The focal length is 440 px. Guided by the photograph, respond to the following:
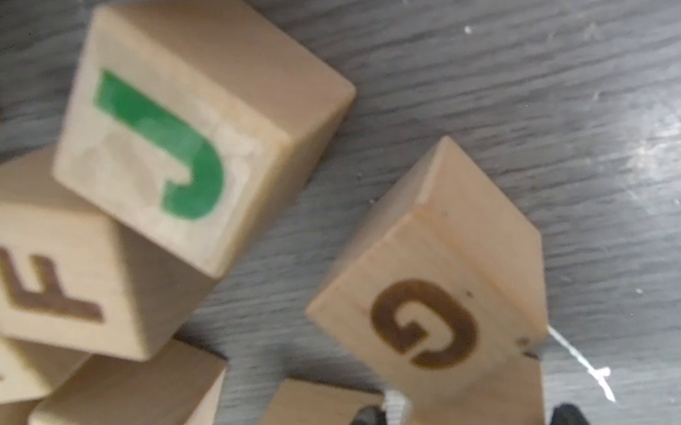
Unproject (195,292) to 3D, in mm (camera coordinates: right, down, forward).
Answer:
(-28, 15, 100)

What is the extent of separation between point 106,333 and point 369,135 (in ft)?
0.19

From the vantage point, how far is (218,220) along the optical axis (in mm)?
72

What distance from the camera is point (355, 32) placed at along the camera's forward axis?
80 millimetres

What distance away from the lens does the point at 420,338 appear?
0.231 feet

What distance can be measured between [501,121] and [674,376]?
0.240ft

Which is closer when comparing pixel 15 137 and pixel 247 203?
pixel 247 203

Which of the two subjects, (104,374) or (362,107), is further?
(104,374)

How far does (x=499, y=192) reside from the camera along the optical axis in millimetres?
83

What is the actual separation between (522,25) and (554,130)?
19 mm

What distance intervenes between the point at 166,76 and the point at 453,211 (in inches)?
1.67

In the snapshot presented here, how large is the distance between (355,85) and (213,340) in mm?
79

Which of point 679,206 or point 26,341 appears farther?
point 26,341

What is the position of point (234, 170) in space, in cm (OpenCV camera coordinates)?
(-1.4, -0.6, 6.7)

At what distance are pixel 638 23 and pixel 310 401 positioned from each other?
111mm

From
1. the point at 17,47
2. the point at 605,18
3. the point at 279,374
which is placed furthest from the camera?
the point at 279,374

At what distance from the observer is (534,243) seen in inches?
3.11

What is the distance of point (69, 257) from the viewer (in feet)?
0.28

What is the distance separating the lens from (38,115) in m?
0.11

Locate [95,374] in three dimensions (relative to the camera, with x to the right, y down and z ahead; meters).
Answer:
(-0.055, 0.035, 0.124)

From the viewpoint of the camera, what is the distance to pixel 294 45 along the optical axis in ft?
0.27

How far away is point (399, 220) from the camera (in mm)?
63

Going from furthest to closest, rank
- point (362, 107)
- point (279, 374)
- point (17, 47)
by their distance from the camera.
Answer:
1. point (279, 374)
2. point (17, 47)
3. point (362, 107)
